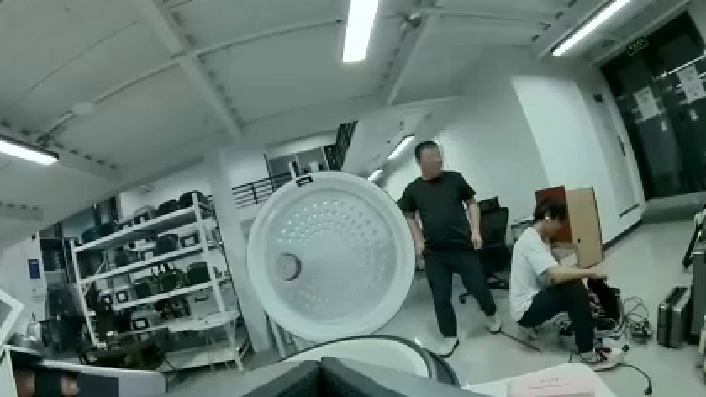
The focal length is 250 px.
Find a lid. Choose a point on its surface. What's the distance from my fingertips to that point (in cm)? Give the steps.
Where the fingertips would meet: at (306, 351), depth ≈ 10.7 cm
Lid: at (330, 251), depth ≈ 39.4 cm
Ahead = object depth − fingertip depth = 39.4 − 10.7 = 28.7 cm
Right of the fingertips ≈ 2.0 cm
Down from the fingertips ≈ -2.2 cm
Total distance = √(ahead² + right² + down²) = √(28.7² + 2.0² + (-2.2)²) = 28.9 cm
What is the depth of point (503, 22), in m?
1.958
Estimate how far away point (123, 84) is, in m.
1.689
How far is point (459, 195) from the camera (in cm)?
181.5
